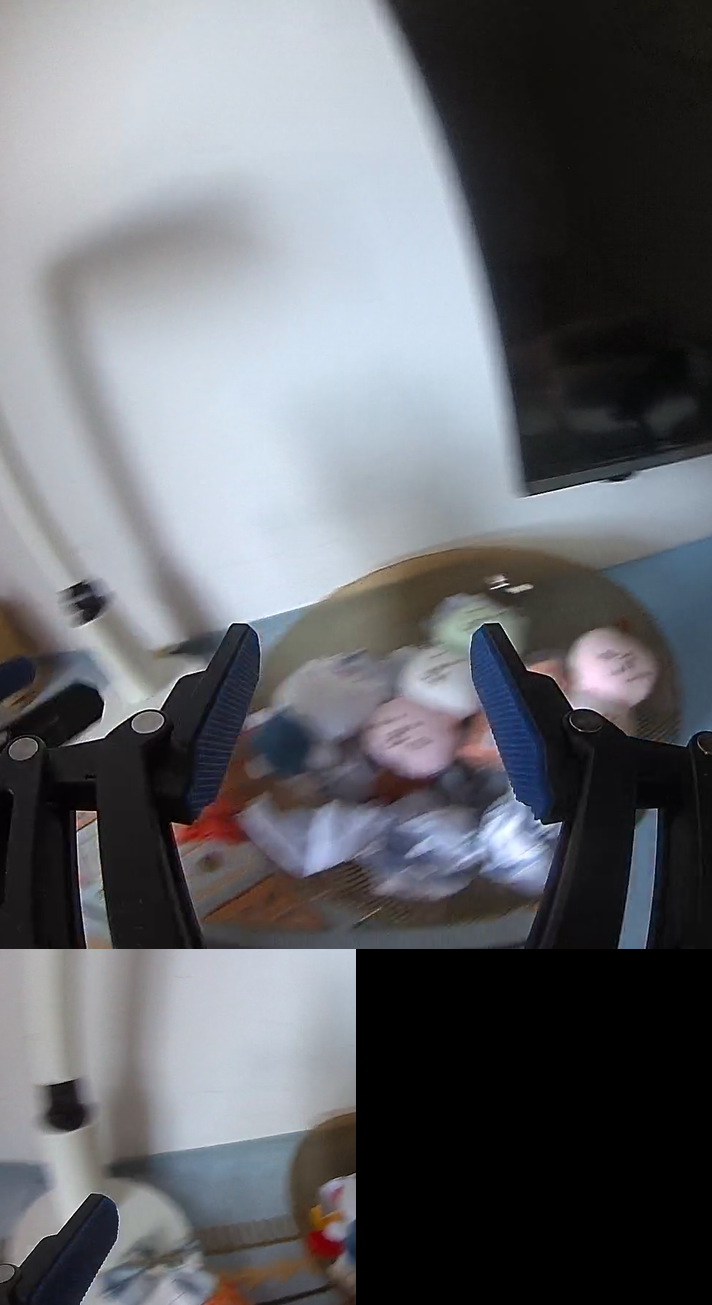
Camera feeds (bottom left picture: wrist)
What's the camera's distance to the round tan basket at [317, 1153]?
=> 33.0 centimeters
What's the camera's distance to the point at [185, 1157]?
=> 37.5 centimeters
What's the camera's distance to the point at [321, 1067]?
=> 33.5 centimeters
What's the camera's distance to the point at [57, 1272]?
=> 7.8 centimeters
